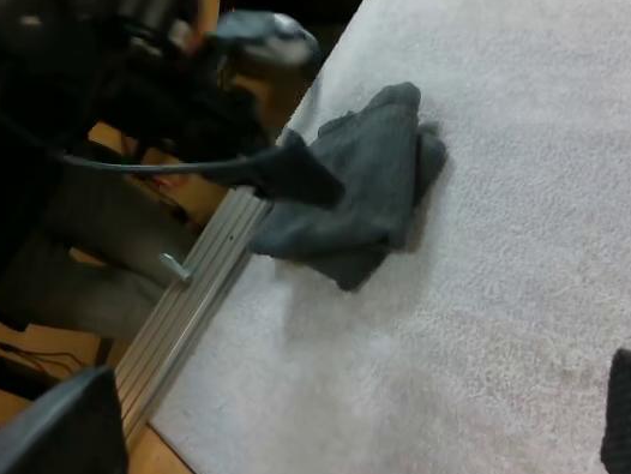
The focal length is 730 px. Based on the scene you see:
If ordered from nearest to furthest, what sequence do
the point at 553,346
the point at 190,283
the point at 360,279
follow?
the point at 553,346 → the point at 360,279 → the point at 190,283

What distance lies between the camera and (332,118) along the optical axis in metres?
0.76

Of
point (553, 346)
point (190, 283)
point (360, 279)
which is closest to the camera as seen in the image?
point (553, 346)

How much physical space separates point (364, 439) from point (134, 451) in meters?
0.27

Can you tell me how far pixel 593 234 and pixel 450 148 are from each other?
168mm

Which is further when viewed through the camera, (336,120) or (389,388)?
(336,120)

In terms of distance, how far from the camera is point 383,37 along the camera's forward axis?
77.6cm

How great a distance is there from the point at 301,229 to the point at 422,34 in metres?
0.24

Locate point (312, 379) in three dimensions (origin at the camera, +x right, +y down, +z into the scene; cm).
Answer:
(-0.2, 11.7, 59.3)

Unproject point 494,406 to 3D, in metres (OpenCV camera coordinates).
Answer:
(0.117, 0.110, 0.474)

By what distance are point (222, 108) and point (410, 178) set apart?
18.6cm

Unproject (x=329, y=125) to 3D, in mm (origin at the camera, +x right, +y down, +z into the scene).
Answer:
(14, -112, 732)

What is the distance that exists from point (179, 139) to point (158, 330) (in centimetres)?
34.2

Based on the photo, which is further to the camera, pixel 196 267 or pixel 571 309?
pixel 196 267

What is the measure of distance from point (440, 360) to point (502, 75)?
258mm

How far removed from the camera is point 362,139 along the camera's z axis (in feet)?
2.15

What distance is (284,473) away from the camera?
566mm

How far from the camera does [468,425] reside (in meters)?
0.48

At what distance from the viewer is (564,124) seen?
55.2 centimetres

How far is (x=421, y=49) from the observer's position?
72.0 centimetres

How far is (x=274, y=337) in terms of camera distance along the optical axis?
651mm

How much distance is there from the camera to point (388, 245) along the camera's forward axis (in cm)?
60.0
